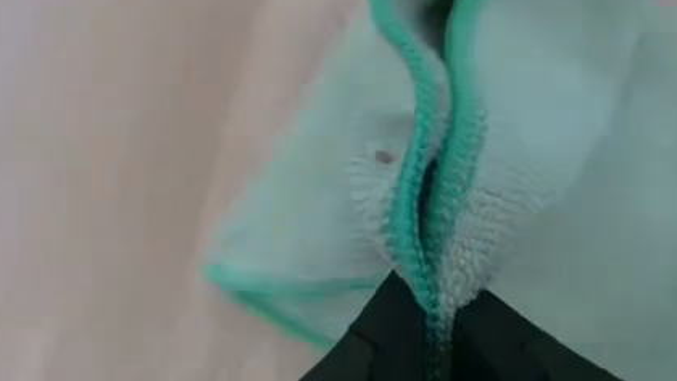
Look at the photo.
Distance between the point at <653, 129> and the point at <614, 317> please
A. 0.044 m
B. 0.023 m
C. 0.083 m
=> C. 0.083 m
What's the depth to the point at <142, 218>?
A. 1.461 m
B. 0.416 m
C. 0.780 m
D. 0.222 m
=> D. 0.222 m
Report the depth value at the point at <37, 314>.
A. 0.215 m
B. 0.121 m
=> A. 0.215 m
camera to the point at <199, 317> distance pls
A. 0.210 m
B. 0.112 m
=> A. 0.210 m
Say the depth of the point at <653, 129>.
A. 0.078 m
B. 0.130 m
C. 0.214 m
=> C. 0.214 m
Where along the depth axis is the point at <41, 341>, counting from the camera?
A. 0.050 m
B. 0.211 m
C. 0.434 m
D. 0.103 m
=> B. 0.211 m
